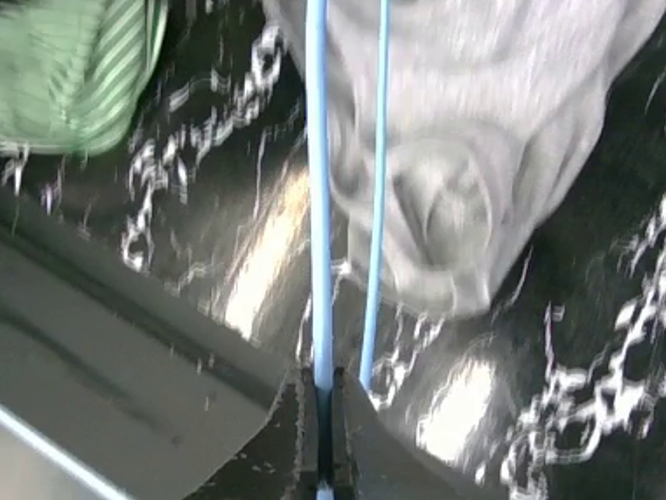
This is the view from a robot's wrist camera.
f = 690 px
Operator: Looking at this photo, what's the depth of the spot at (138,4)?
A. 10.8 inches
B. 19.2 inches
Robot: B. 19.2 inches
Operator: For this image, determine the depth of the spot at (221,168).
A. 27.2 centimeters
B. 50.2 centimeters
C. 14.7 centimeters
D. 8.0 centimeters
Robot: B. 50.2 centimeters
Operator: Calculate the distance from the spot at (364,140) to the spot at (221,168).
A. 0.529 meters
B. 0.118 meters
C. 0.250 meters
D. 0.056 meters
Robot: B. 0.118 meters
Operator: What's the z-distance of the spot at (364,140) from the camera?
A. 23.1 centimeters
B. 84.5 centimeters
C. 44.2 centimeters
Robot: C. 44.2 centimeters
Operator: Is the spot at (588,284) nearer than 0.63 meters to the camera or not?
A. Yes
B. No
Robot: A. Yes
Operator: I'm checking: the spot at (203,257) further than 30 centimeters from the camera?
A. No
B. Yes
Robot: B. Yes
